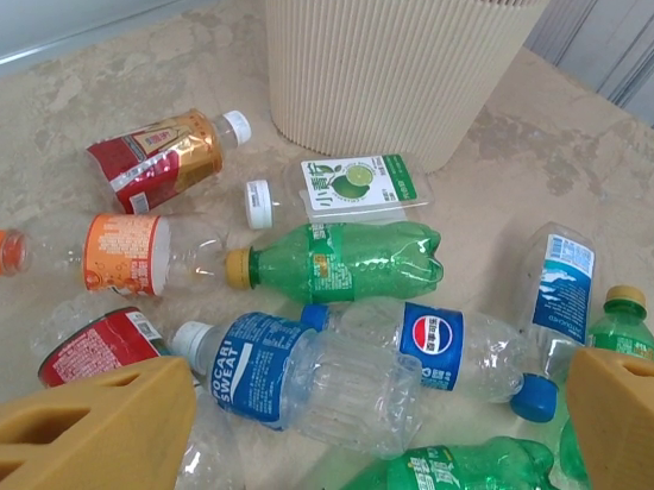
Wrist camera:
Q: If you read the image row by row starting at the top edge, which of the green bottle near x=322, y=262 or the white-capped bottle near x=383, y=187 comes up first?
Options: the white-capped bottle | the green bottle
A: the white-capped bottle
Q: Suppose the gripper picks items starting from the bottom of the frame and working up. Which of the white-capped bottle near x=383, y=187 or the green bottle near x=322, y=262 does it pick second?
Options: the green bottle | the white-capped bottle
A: the white-capped bottle
